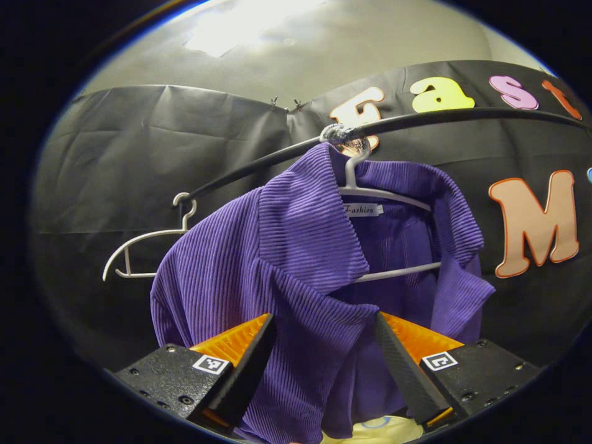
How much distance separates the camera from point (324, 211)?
0.139 metres

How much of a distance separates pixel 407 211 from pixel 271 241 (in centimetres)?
14.8

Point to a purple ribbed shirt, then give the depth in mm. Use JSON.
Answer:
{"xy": [298, 246], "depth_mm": 147}

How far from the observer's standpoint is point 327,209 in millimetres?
139

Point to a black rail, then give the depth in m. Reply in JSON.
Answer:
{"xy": [454, 115], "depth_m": 0.126}

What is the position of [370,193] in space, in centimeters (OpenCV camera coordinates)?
(7.0, -3.2, 17.8)

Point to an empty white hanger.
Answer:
(140, 246)

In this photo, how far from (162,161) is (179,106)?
286 millimetres

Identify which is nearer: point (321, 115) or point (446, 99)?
point (446, 99)

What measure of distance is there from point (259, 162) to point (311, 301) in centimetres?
20.5

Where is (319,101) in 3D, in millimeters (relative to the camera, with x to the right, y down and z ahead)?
(89, -634, 760)

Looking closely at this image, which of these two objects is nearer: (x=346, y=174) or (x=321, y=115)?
(x=346, y=174)

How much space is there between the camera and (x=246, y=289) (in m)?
0.144

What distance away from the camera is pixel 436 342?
68 millimetres

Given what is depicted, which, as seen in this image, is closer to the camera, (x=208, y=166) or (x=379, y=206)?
(x=379, y=206)

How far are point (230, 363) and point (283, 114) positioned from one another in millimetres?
1038

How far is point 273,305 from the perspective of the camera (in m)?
0.139

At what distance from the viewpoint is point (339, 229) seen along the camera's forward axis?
137mm

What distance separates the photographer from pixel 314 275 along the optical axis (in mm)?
138

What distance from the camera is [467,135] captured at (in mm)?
353
